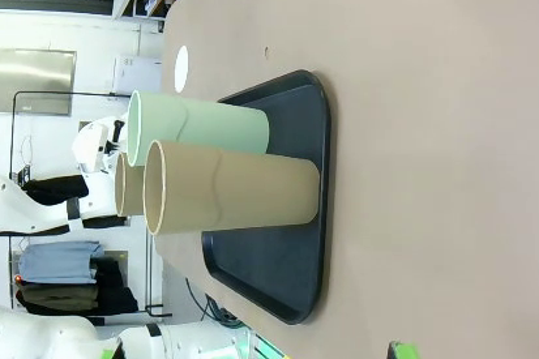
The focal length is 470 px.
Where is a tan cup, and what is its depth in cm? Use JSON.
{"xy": [200, 187], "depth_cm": 39.1}
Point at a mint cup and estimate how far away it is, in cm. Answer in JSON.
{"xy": [159, 118], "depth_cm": 48.5}
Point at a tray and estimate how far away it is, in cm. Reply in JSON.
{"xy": [273, 265], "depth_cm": 54.4}
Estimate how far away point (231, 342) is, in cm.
97.9
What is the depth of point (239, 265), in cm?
63.5
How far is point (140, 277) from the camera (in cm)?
436.9
